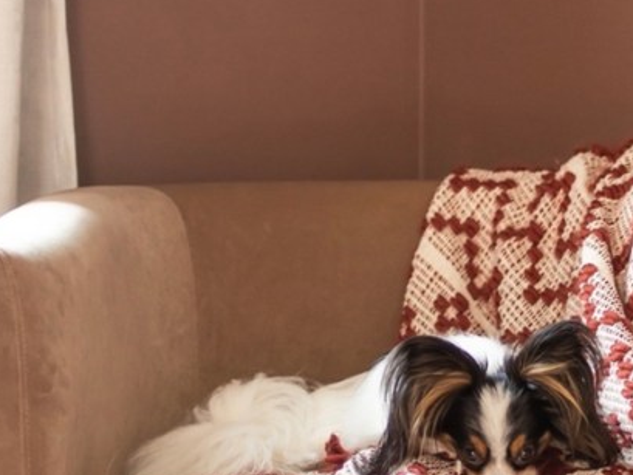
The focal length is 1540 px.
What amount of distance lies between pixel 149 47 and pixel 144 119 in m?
0.14

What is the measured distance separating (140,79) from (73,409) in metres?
1.10

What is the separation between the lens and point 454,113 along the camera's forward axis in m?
3.17

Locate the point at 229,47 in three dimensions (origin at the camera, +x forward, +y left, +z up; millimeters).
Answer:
(3061, 169, 375)

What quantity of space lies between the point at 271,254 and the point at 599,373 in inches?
29.1

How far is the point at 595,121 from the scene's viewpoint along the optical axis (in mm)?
2895

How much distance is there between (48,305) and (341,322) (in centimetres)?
82

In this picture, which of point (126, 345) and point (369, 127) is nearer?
point (126, 345)

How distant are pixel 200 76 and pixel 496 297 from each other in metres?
0.80

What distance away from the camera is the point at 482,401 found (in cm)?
218

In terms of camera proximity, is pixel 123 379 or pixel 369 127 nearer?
pixel 123 379

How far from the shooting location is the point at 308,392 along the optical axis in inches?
101

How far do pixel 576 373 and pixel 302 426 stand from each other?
0.45 meters

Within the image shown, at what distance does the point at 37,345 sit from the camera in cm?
196

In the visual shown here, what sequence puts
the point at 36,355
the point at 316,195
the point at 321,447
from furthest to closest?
the point at 316,195, the point at 321,447, the point at 36,355

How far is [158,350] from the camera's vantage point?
2488 millimetres

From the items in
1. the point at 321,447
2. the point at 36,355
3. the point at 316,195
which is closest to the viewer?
the point at 36,355

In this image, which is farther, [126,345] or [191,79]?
[191,79]

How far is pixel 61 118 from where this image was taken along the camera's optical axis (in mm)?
2849

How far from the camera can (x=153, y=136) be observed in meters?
3.00

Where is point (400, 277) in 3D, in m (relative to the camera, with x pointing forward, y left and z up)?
(2.71, -0.15, -0.07)

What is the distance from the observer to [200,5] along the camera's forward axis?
9.95ft

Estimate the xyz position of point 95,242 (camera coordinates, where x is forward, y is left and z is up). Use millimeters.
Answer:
(2243, 315, -7)
